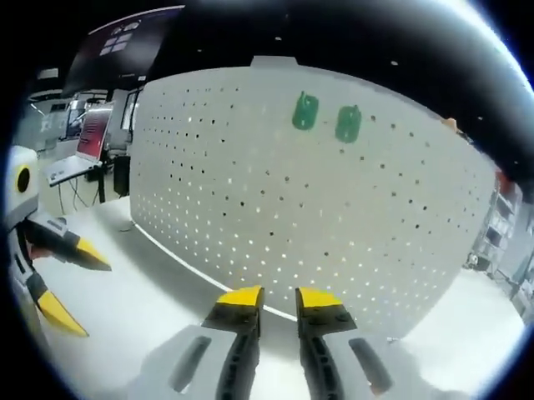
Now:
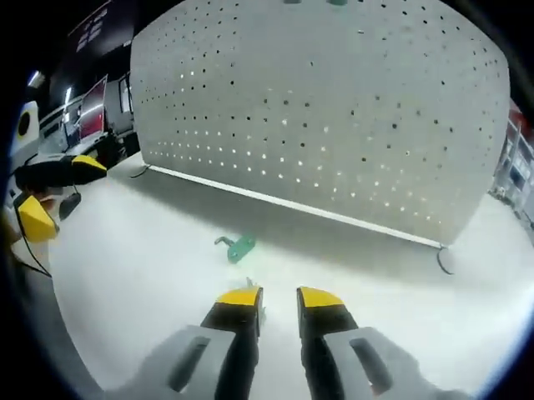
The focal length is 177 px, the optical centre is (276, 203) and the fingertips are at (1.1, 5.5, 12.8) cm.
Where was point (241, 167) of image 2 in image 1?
[224, 258]
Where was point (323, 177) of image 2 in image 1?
[303, 271]
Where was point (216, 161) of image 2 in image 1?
[202, 245]
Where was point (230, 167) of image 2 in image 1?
[214, 255]
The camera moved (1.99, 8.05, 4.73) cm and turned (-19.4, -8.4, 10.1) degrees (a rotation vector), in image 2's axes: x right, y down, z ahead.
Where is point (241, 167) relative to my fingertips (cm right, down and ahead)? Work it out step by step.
In image 1: (224, 258)
Lens distortion: too large to triangulate
Depth ≈ 26.4 cm
Right of the camera ≈ -5.4 cm
Down from the camera ≈ -5.6 cm
From the fingertips = (right, down, depth) - fingertips = (-5.4, -5.6, 26.4) - (1.1, 5.5, 12.8) = (-6.5, -11.1, 13.6) cm
Between the fingers? no
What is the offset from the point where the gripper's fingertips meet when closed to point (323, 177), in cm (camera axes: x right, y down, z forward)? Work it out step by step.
In image 1: (303, 271)
Lens distortion: too large to triangulate
Depth ≈ 22.4 cm
Right of the camera ≈ 6.1 cm
Down from the camera ≈ -3.4 cm
From the fingertips = (right, down, depth) - fingertips = (6.1, -3.4, 22.4) - (1.1, 5.5, 12.8) = (5.0, -8.9, 9.6) cm
Between the fingers? no
